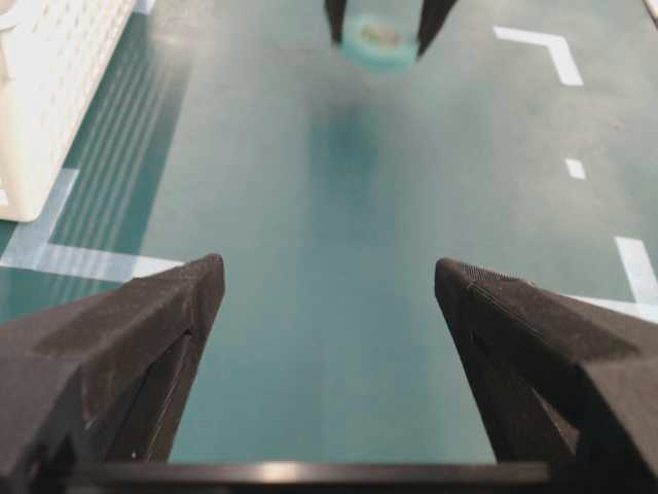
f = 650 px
Camera distance of the surface at x=79, y=205?
(A) 13.6 in
(B) 9.0 in
(C) 20.6 in
(D) 31.1 in
A
Camera distance of the surface at x=449, y=386?
(A) 29.4 in
(B) 18.9 in
(C) 7.8 in
(D) 12.2 in
D
Camera distance of the surface at x=97, y=150?
(A) 9.4 in
(B) 14.7 in
B
Camera distance of the surface at x=525, y=90?
(A) 13.2 in
(B) 19.1 in
B
Camera distance of the surface at x=591, y=270?
(A) 8.6 in
(B) 14.7 in
B
Camera distance of the surface at x=419, y=387?
(A) 24.0 in
(B) 12.1 in
B
